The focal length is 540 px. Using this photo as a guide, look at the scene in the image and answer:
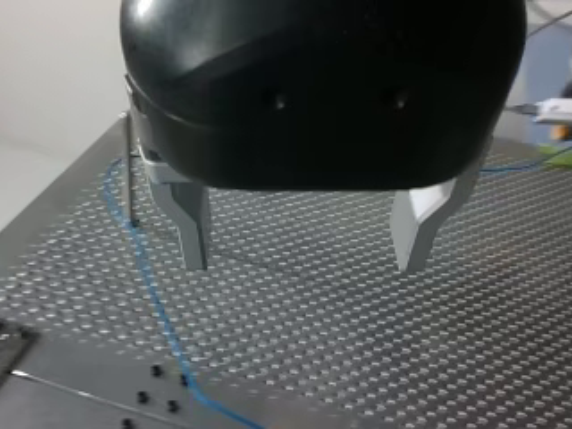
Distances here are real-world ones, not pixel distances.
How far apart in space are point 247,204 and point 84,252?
0.747ft

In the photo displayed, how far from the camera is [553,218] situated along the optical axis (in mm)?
835

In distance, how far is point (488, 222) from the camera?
2.633 feet

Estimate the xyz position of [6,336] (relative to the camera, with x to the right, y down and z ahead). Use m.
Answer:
(-0.275, 0.121, 0.523)

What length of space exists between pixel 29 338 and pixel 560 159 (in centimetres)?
88.8

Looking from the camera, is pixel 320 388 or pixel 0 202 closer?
pixel 320 388

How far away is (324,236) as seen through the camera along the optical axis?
0.724 m

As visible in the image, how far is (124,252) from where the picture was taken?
25.40 inches

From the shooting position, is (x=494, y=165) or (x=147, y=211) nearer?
(x=147, y=211)

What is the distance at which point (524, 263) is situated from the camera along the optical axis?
740mm

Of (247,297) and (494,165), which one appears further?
(494,165)

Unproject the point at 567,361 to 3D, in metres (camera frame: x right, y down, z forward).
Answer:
(0.313, 0.165, 0.616)

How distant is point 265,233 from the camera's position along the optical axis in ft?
2.333

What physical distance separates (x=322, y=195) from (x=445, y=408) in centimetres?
35.2

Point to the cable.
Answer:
[151, 295]

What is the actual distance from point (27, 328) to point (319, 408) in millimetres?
302

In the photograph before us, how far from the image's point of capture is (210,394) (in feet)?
1.687

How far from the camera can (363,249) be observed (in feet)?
2.343
